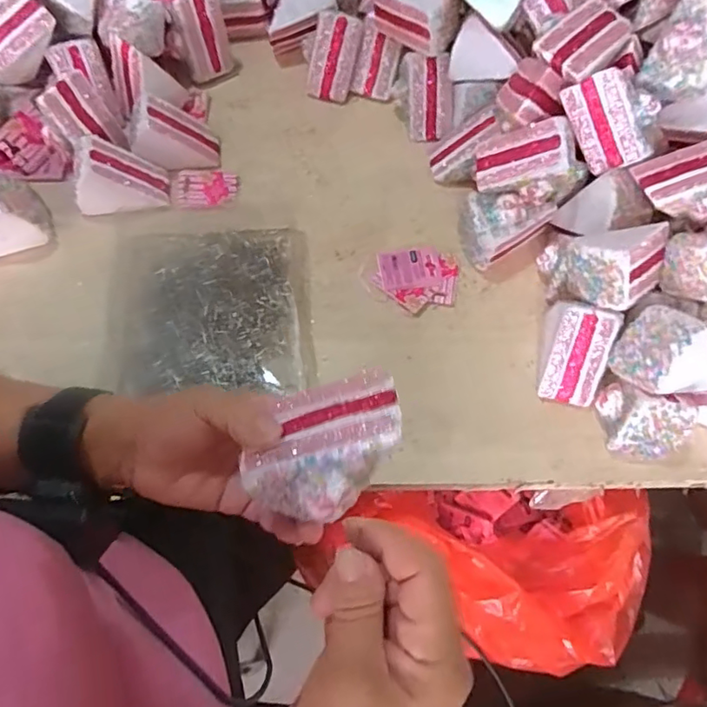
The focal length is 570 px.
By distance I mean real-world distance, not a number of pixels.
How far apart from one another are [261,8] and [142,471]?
63.2 centimetres

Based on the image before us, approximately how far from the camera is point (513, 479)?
19.82 inches

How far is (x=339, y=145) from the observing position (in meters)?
0.673

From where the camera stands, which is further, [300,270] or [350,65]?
[350,65]

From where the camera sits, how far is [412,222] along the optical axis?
62.1 centimetres

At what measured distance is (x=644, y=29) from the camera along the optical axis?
57.7 centimetres

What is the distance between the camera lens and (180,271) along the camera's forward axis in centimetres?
57.5

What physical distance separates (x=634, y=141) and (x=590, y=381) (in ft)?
0.733

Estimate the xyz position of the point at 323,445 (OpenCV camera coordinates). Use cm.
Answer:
(-1.5, 4.7, 29.0)

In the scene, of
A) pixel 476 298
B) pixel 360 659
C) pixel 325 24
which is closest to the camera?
pixel 360 659

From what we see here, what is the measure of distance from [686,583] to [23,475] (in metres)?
1.437

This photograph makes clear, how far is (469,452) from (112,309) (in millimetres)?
373

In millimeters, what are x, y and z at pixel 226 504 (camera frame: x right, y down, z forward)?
(-80, 94, 355)

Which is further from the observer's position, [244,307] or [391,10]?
[391,10]

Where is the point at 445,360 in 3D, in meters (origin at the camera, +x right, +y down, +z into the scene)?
(0.089, 0.006, 0.551)

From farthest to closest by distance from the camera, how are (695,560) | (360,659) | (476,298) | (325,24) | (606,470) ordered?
(695,560)
(325,24)
(476,298)
(606,470)
(360,659)

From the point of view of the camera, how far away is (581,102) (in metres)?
0.519

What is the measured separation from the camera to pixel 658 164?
20.53 inches

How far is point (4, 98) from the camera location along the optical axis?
0.614 meters

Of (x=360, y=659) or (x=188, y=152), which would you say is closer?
(x=360, y=659)

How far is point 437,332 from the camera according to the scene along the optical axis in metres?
0.563

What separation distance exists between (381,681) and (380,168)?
55.6 cm

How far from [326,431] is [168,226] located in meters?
0.402
